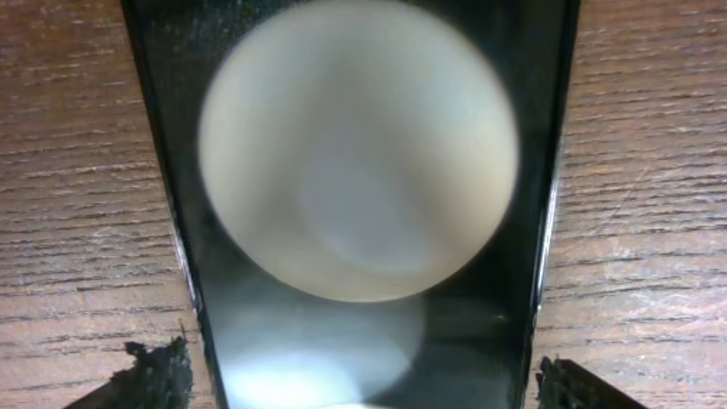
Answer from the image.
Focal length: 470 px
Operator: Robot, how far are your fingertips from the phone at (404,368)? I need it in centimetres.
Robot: 1.4 cm
